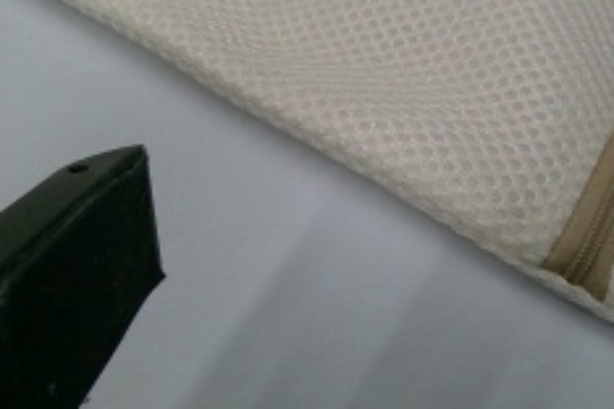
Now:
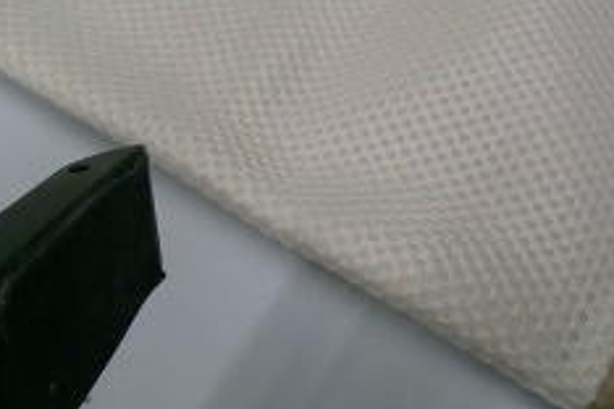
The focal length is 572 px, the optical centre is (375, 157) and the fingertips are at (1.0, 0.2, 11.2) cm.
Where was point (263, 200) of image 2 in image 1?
[253, 81]
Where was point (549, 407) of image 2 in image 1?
[506, 268]
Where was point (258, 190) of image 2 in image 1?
[247, 71]
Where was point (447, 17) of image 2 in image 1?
out of view
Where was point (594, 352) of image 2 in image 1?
[549, 211]
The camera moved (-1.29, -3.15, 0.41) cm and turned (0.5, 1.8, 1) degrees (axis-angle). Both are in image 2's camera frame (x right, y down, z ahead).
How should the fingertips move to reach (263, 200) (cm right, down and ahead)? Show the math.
Same point in image 1: (253, 81)
Lens distortion: small
Corrected for the turn = (253, 81) rotated by (-0.5, -1.8, -1) degrees = (233, 88)
Shift in y = 88 - 200 = -112 px
Pixels from centre = 88 - 157 = -69 px
Depth = (focal length · move down - pixels from centre · move ahead) / shift = (572 · (-3.15) - (-69) · 0.41) / (-112) = (-1801.8 - (-28.29)) / (-112) = -1773.51 / (-112) = 15.8 cm
Right of the camera = (x - centre x) · depth / focal length = (263 - 375) · 15.8 / 572 = -3.1 cm
Down from the camera = (y - centre y) · depth / focal length = (200 - 157) · 15.8 / 572 = 1.2 cm
Offset = (right, down, depth) - fingertips = (-3.1, 1.2, 15.8) - (1.0, 0.2, 11.2) = (-4.1, 1.0, 4.6) cm
Between the fingers? no
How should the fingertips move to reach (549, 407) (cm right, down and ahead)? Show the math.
Same point in image 1: (506, 268)
Lens distortion: small
Corrected for the turn = (506, 268) rotated by (-0.5, -1.8, -1) degrees = (489, 270)
Shift in y = 270 - 407 = -137 px
Pixels from centre = 270 - 157 = 113 px
Depth = (focal length · move down - pixels from centre · move ahead) / shift = (572 · (-3.15) - 113 · 0.41) / (-137) = (-1801.8 - 46.33) / (-137) = -1848.13 / (-137) = 13.5 cm
Right of the camera = (x - centre x) · depth / focal length = (549 - 375) · 13.5 / 572 = 4.1 cm
Down from the camera = (y - centre y) · depth / focal length = (407 - 157) · 13.5 / 572 = 5.9 cm
Offset = (right, down, depth) - fingertips = (4.1, 5.9, 13.5) - (1.0, 0.2, 11.2) = (3.1, 5.7, 2.3) cm
Between the fingers? no
